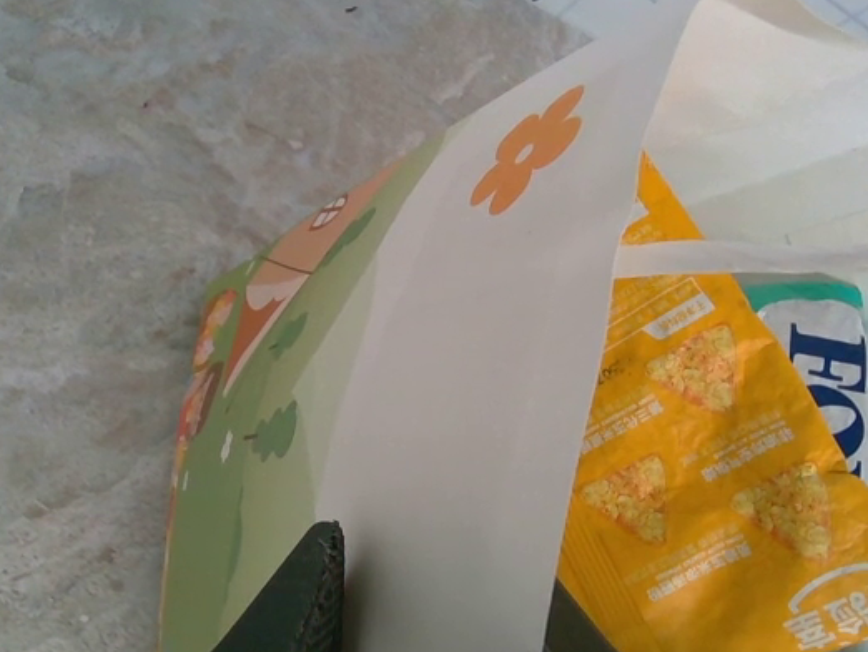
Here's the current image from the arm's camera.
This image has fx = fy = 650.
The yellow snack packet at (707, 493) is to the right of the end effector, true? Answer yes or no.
yes
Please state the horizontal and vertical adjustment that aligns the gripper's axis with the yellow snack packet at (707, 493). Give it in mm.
You'd move 70 millimetres right and 30 millimetres down.
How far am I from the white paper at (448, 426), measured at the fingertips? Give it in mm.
About 23 millimetres straight-line.
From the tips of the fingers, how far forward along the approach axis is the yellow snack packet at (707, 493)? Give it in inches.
It's 1.9 inches.
